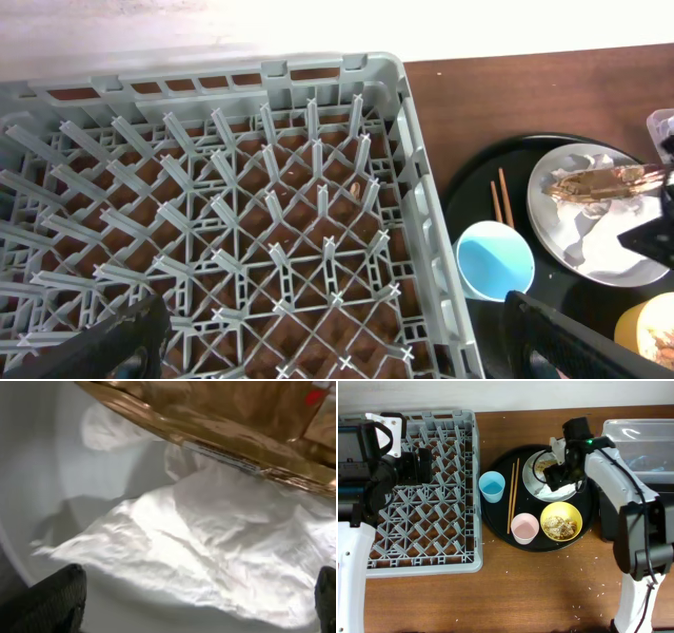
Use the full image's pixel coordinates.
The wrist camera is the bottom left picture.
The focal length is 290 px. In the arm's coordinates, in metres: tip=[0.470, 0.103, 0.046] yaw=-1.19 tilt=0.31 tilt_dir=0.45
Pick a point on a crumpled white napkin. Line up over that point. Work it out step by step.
Crumpled white napkin: at (227, 536)
Going straight down, the gripper lands at: (200, 546)
Error right in the picture ≈ 0.012 m
Error up in the picture ≈ 0.006 m
Picture right, in the arm's axes = (cos(yaw), sin(yaw)) = (cos(-1.19), sin(-1.19)) = (0.372, -0.928)
Picture up, in the arm's axes = (-sin(yaw), cos(yaw)) = (0.928, 0.372)
Move = error right × picture right + error up × picture up = 0.012 × (0.372, -0.928) + 0.006 × (0.928, 0.372) = (0.010, -0.009) m
Target = tip + move = (0.470, 0.103) + (0.010, -0.009) = (0.480, 0.094) m
Length of the move = √(0.010² + (-0.009)²) = 0.013 m
Lined up before the move (within 0.02 m)? 0.013 < 0.02, so yes
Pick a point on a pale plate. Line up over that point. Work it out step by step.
Pale plate: at (16, 493)
Going straight down, the gripper lands at: (200, 546)
Error right in the picture ≈ -0.086 m
Error up in the picture ≈ 0.020 m
Picture right, in the arm's axes = (cos(yaw), sin(yaw)) = (cos(-1.19), sin(-1.19)) = (0.372, -0.928)
Picture up, in the arm's axes = (-sin(yaw), cos(yaw)) = (0.928, 0.372)
Move = error right × picture right + error up × picture up = -0.086 × (0.372, -0.928) + 0.020 × (0.928, 0.372) = (-0.013, 0.087) m
Target = tip + move = (0.470, 0.103) + (-0.013, 0.087) = (0.457, 0.190) m
Length of the move = √((-0.013)² + 0.087²) = 0.088 m
Lined up before the move (within 0.02 m)? 0.088 ≥ 0.02, so no
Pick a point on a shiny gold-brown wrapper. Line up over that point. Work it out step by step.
Shiny gold-brown wrapper: at (210, 396)
Going straight down, the gripper lands at: (200, 546)
Error right in the picture ≈ 0.003 m
Error up in the picture ≈ 0.062 m
Picture right, in the arm's axes = (cos(yaw), sin(yaw)) = (cos(-1.19), sin(-1.19)) = (0.372, -0.928)
Picture up, in the arm's axes = (-sin(yaw), cos(yaw)) = (0.928, 0.372)
Move = error right × picture right + error up × picture up = 0.003 × (0.372, -0.928) + 0.062 × (0.928, 0.372) = (0.059, 0.020) m
Target = tip + move = (0.470, 0.103) + (0.059, 0.020) = (0.529, 0.123) m
Length of the move = √(0.059² + 0.020²) = 0.062 m
Lined up before the move (within 0.02 m)? 0.062 ≥ 0.02, so no
